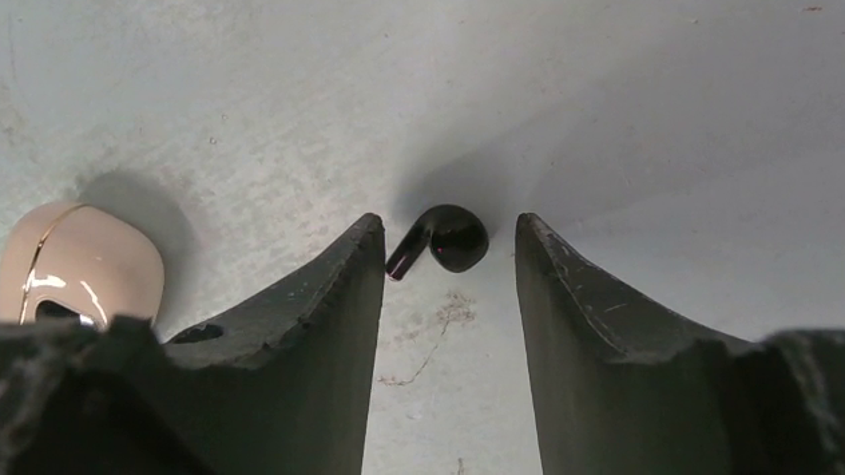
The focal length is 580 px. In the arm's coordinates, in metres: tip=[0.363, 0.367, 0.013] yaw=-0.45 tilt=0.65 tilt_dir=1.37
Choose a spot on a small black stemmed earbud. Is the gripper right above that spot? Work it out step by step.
Small black stemmed earbud: pixel (447, 228)
Going straight down, the gripper lands at: (448, 220)
Error right in the image ≈ -0.001 m
Error up in the image ≈ -0.002 m
Image right, in the arm's axes = (cos(yaw), sin(yaw)) = (cos(-0.45), sin(-0.45)) = (0.900, -0.435)
Image up, in the arm's axes = (-sin(yaw), cos(yaw)) = (0.435, 0.900)
Move = error right · image right + error up · image up = -0.001 · (0.900, -0.435) + (-0.002) · (0.435, 0.900) = (-0.002, -0.001) m
Target = tip + move = (0.363, 0.367) + (-0.002, -0.001) = (0.361, 0.366) m
Distance to move = √((-0.002)² + (-0.001)²) = 0.002 m
Lined up (within 0.02 m)? 0.002 < 0.02, so yes
